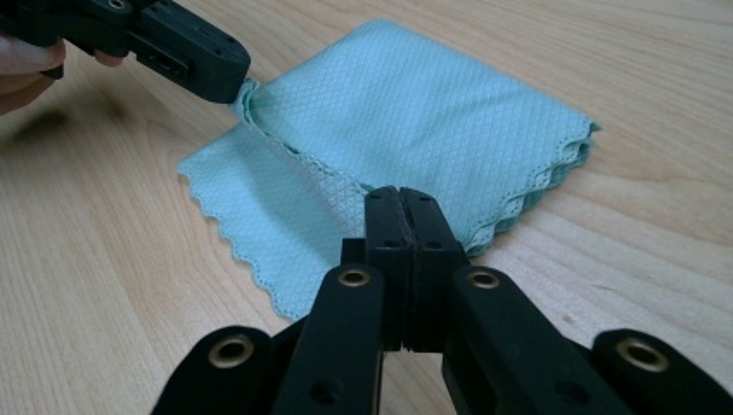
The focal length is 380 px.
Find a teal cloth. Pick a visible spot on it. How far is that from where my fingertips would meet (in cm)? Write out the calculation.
Where the fingertips would meet: pixel (395, 229), depth ≈ 11.2 cm
Teal cloth: pixel (393, 113), depth ≈ 16.2 cm
Ahead = object depth - fingertip depth = 16.2 - 11.2 = 5.0 cm
Right of the fingertips ≈ 0.3 cm
Down from the fingertips ≈ -4.7 cm
Distance = √(ahead² + right² + down²) = √(5.0² + 0.3² + (-4.7)²) = 6.9 cm
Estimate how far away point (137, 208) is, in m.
0.169
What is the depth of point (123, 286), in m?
0.147
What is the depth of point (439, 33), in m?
0.197
